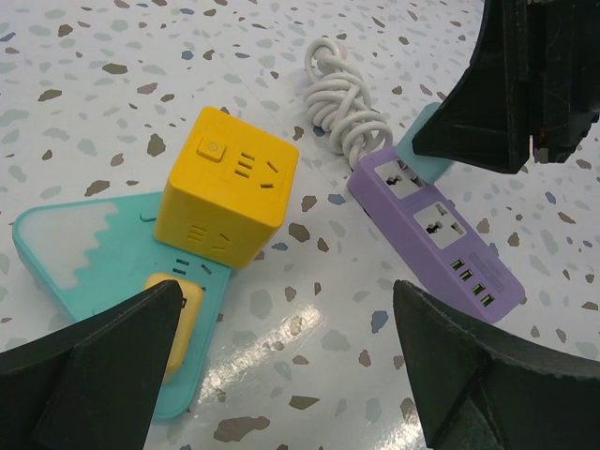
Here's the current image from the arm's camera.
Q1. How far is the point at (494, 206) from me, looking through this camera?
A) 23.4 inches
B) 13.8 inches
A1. B

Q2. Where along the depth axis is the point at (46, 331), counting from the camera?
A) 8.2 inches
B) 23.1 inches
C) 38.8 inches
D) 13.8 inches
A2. A

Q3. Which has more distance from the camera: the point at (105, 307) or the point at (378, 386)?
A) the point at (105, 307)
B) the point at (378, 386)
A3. B

